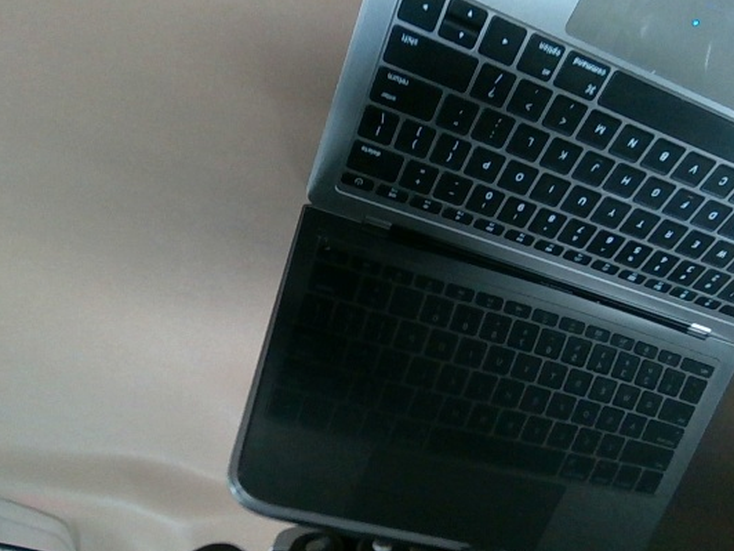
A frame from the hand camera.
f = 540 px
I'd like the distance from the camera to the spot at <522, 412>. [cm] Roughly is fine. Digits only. 19
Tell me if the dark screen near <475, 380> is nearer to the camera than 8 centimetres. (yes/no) no
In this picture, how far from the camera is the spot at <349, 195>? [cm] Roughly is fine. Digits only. 28
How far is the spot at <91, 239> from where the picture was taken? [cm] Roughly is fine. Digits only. 32
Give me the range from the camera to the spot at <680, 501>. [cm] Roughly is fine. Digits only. 17
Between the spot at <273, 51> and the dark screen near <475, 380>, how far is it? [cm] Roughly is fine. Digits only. 17
